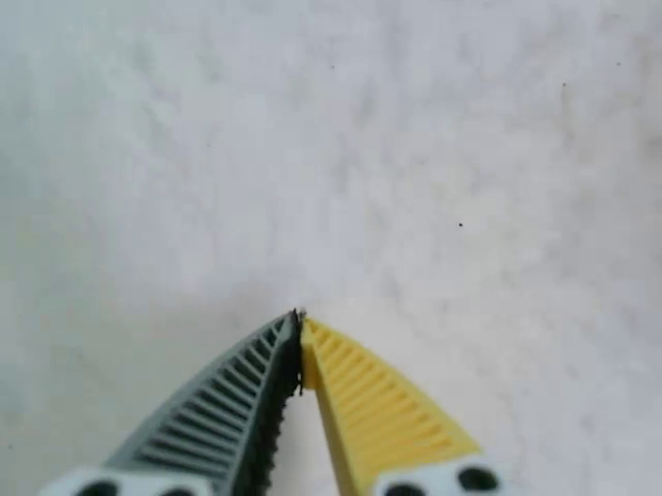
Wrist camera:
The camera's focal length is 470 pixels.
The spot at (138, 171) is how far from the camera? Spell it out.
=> Seventeen centimetres
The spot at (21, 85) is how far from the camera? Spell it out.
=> Eighteen centimetres
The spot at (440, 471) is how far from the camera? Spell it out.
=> Eight centimetres
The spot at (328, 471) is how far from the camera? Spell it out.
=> Fourteen centimetres
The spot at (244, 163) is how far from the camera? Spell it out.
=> Sixteen centimetres
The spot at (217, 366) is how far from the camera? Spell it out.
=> Ten centimetres
